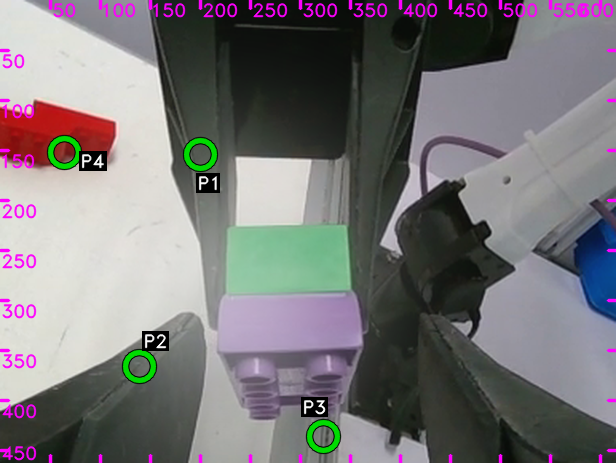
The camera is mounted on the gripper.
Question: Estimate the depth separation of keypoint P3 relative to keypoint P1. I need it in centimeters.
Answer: 28.9

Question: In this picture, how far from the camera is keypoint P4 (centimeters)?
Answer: 51.4

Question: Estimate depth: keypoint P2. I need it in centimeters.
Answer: 10.5

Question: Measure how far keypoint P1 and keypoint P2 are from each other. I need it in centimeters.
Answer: 7.5

